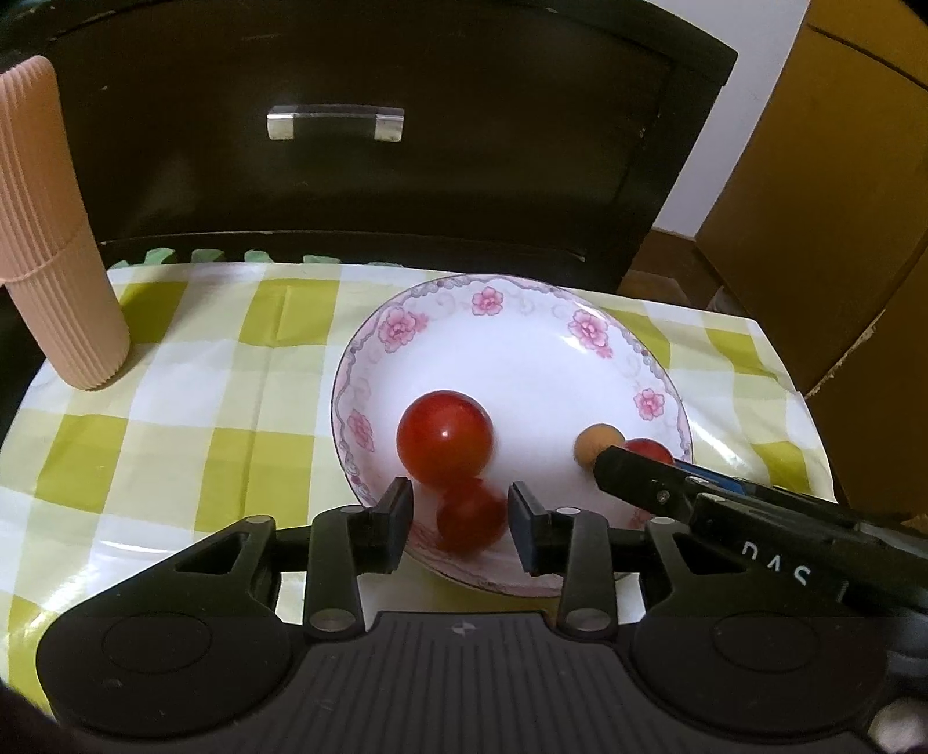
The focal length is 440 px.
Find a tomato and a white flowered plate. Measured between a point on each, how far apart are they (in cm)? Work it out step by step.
Tomato: pixel (442, 433), depth: about 17.8 cm
White flowered plate: pixel (549, 365), depth: about 25.6 cm
Difference in the image plane: about 6.9 cm
Depth difference = 25.6 - 17.8 = 7.8 cm
Total distance = sqrt(difference in the image plane^2 + depth difference^2) = sqrt(6.9^2 + 7.8^2) = 10.4 cm
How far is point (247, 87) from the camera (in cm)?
20.9
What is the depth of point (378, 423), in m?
0.204
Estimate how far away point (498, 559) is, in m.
0.177
